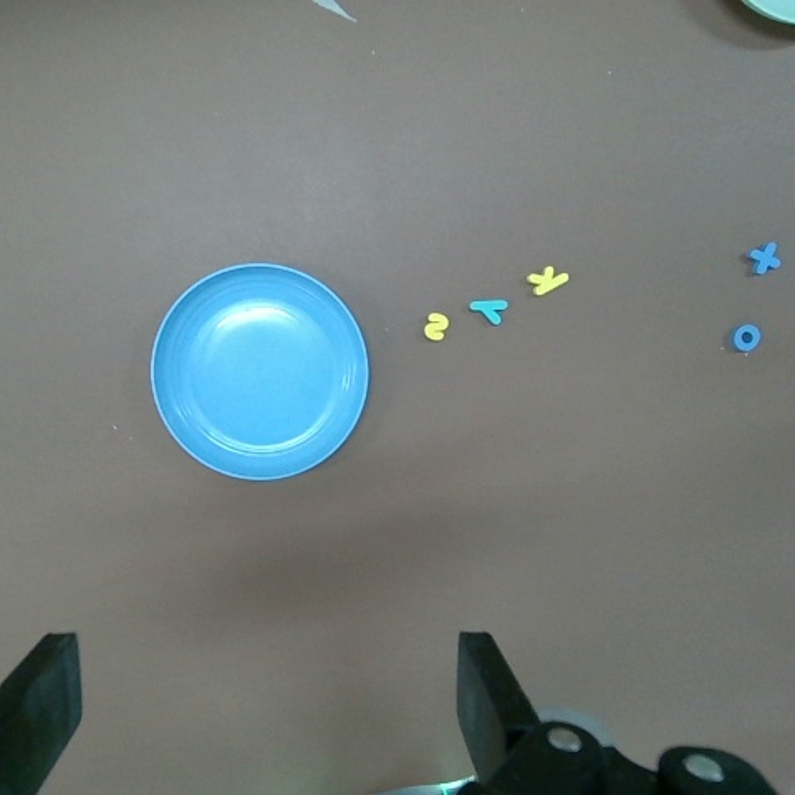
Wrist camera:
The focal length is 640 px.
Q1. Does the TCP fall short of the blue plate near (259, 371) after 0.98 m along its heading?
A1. No

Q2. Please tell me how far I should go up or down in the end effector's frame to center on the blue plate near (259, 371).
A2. Up: 0.054 m

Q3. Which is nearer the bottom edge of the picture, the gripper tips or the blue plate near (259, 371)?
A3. The gripper tips

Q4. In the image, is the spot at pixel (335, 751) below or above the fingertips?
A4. Below

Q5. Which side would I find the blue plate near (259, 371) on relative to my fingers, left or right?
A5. Left

